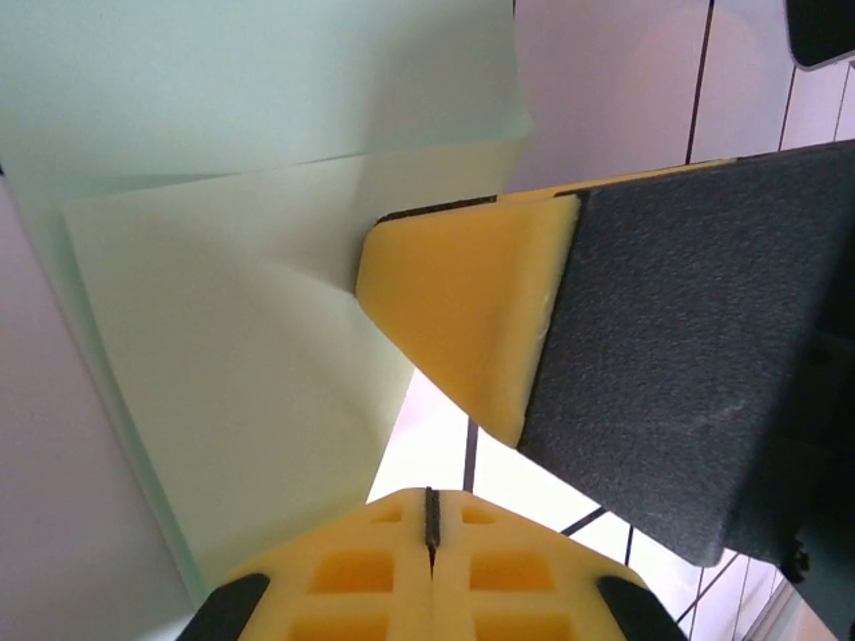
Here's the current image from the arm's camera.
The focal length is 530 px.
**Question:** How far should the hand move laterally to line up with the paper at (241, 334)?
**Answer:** 3.0 cm to the left

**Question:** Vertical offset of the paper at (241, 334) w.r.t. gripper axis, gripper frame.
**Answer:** 3.4 cm up

